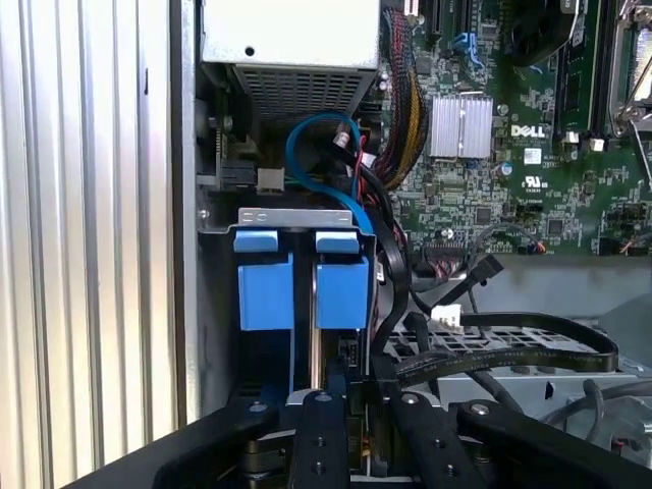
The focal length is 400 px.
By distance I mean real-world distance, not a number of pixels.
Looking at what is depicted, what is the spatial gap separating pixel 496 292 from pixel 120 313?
0.970 feet

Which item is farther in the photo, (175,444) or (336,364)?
(336,364)

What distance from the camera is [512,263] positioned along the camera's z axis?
319mm

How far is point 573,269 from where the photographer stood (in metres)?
0.323

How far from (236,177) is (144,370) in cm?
22.0

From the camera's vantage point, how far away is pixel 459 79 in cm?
28.7

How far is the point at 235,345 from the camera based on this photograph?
0.246m

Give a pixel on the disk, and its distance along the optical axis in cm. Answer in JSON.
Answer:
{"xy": [338, 290], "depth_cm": 16.0}

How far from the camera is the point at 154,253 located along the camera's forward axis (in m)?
0.308

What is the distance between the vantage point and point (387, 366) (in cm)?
14.9

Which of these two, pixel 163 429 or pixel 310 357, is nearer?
pixel 310 357

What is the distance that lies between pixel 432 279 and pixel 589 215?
13.3 cm

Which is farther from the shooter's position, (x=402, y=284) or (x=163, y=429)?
(x=163, y=429)

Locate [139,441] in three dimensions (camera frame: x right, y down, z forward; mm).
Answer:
(-150, 155, 320)

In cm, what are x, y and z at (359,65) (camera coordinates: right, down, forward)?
(1.2, -6.5, 14.3)

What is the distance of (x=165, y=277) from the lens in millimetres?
310

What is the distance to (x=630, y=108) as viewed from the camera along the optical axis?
29.3cm

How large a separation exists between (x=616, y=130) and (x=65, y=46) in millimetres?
411
